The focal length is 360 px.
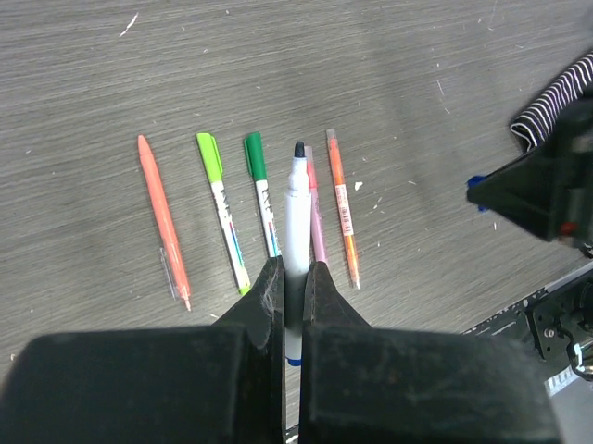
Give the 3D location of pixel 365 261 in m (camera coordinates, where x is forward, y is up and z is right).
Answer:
(0.359, -0.037, 0.068)

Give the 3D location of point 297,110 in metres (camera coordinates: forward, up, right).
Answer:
(0.338, 0.106, 0.001)

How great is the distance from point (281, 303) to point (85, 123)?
10.24 inches

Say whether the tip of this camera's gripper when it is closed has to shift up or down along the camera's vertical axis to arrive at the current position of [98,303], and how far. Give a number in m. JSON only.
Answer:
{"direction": "down", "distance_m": 0.045}

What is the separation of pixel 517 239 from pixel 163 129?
1.339 feet

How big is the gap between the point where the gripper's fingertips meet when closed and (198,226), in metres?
0.176

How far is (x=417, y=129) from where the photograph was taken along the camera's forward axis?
384 mm

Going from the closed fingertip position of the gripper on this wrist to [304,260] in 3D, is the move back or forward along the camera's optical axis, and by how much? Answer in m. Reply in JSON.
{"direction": "back", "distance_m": 0.024}

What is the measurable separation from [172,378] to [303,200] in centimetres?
8.8

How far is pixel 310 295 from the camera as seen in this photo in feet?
0.337

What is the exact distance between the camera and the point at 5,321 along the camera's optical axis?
0.844ft

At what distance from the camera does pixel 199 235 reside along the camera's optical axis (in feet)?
1.001

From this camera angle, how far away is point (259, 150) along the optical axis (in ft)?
1.034

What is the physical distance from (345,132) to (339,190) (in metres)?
0.059

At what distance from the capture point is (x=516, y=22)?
1.442 feet

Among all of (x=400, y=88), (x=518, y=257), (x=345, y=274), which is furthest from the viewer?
(x=518, y=257)

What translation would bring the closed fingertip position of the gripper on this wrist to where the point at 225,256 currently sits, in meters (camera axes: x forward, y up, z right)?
(0.163, -0.011, -0.059)

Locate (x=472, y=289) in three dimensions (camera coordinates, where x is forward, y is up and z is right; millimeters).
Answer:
(405, -73, 196)

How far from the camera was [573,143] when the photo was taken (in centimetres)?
21.6

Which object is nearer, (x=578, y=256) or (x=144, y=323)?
(x=144, y=323)

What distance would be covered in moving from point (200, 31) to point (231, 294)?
0.748ft

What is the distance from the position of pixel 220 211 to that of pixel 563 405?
48.5 cm

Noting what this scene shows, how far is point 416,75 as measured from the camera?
0.386 m

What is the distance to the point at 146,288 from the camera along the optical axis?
29.0 cm

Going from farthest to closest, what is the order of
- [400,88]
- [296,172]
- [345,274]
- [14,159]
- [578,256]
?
[578,256]
[400,88]
[345,274]
[14,159]
[296,172]

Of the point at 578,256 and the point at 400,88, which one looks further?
the point at 578,256
